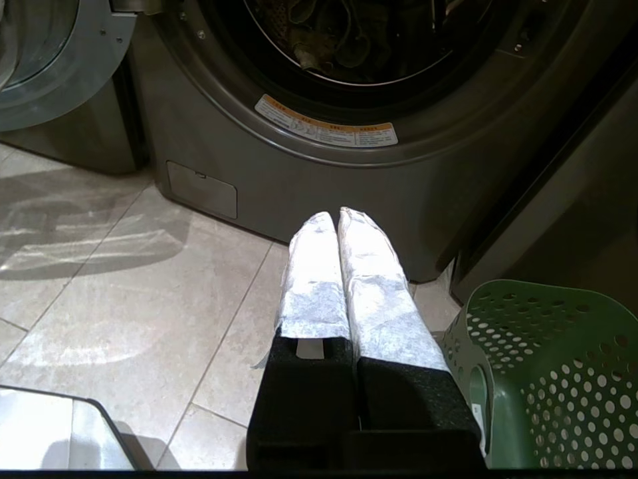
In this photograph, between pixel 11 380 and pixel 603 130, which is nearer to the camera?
pixel 603 130

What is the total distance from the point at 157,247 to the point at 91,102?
13.14 inches

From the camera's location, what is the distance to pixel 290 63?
0.759 m

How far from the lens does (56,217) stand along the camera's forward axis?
966 millimetres

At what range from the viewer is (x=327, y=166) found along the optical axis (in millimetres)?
754

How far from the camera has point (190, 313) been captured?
2.904 ft

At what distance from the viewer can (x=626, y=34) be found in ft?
1.596

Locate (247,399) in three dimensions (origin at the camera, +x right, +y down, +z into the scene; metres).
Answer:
(-0.136, 0.300, 0.799)

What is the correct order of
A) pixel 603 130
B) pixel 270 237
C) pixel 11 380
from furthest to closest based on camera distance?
1. pixel 270 237
2. pixel 11 380
3. pixel 603 130

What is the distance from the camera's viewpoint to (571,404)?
0.740 metres

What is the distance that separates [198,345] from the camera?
0.848 m

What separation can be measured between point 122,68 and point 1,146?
50.4 cm

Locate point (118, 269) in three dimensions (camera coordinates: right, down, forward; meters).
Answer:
(-0.439, 0.065, 0.916)

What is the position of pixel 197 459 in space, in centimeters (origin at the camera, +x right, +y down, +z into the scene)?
(-21.1, 38.1, 73.0)

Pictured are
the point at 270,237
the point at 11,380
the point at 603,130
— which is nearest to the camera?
the point at 603,130

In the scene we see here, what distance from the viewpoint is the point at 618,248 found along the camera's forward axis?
0.693 metres

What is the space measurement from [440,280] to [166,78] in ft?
2.362

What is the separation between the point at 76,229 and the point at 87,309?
0.210m

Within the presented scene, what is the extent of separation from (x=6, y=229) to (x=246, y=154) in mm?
598

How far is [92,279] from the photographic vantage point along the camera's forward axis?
0.891m

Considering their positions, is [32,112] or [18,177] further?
[18,177]

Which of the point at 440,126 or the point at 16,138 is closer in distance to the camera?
the point at 440,126

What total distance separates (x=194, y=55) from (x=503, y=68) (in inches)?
18.17
